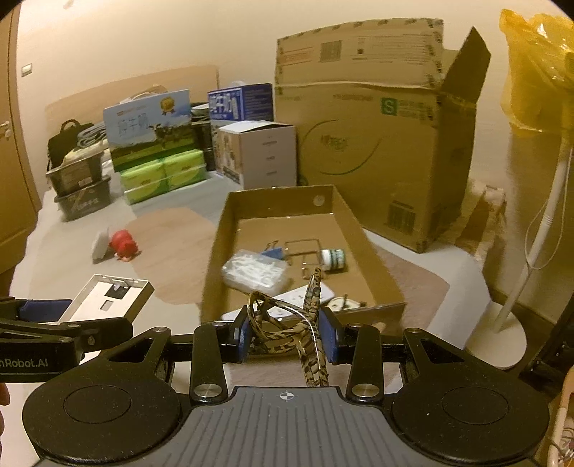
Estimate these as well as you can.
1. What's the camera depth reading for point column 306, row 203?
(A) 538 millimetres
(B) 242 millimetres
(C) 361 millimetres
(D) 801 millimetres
A
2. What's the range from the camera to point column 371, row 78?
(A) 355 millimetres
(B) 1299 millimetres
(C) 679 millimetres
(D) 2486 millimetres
A
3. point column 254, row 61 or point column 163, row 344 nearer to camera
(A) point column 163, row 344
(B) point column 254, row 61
A
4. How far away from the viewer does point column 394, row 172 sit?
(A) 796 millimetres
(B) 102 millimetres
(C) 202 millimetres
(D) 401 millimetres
D
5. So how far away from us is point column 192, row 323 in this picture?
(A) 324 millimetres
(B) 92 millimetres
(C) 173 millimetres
A
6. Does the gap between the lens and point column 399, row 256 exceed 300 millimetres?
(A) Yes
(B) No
A
